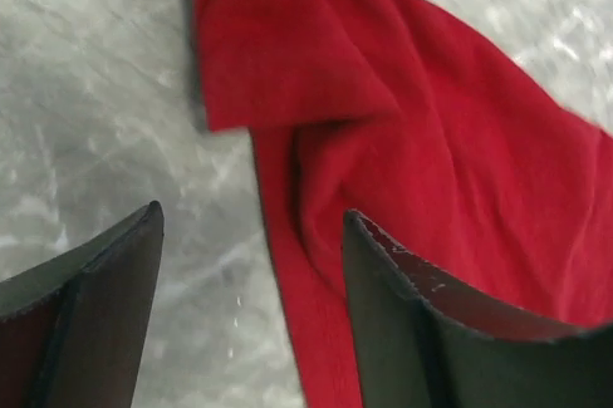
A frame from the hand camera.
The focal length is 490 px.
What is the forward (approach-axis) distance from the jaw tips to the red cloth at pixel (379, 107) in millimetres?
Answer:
~50 millimeters.
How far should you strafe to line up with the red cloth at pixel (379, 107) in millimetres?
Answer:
45 millimeters right.
